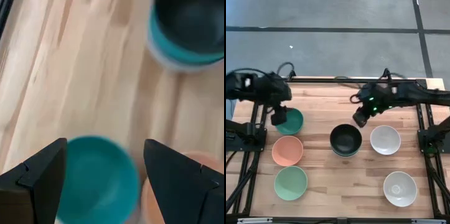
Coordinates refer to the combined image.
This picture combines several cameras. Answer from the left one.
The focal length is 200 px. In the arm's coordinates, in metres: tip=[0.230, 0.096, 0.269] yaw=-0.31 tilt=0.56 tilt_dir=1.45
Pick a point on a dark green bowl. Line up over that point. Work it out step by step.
Dark green bowl: at (96, 180)
Where the gripper would land: (114, 153)
Offset right in the image ≈ -0.035 m
Offset up in the image ≈ -0.049 m
Image right, in the arm's axes = (cos(yaw), sin(yaw)) = (cos(-0.31), sin(-0.31)) = (0.952, -0.305)
Image up, in the arm's axes = (-sin(yaw), cos(yaw)) = (0.305, 0.952)
Move = offset right * image right + offset up * image up = -0.035 * (0.952, -0.305) + (-0.049) * (0.305, 0.952) = (-0.048, -0.036) m
Target = tip + move = (0.230, 0.096) + (-0.048, -0.036) = (0.182, 0.060) m
Length of the move = sqrt((-0.048)^2 + (-0.036)^2) = 0.060 m
Lined up already (within 0.02 m)? 0.060 >= 0.02, so no
